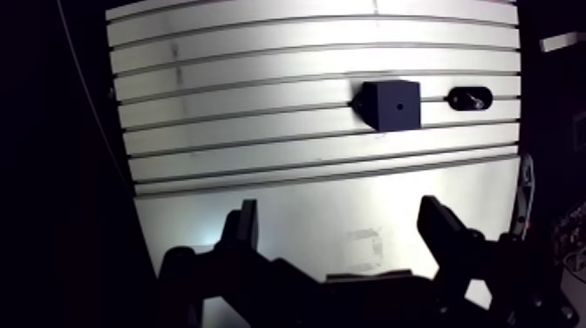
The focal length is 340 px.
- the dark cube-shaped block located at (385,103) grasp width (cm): 7.7
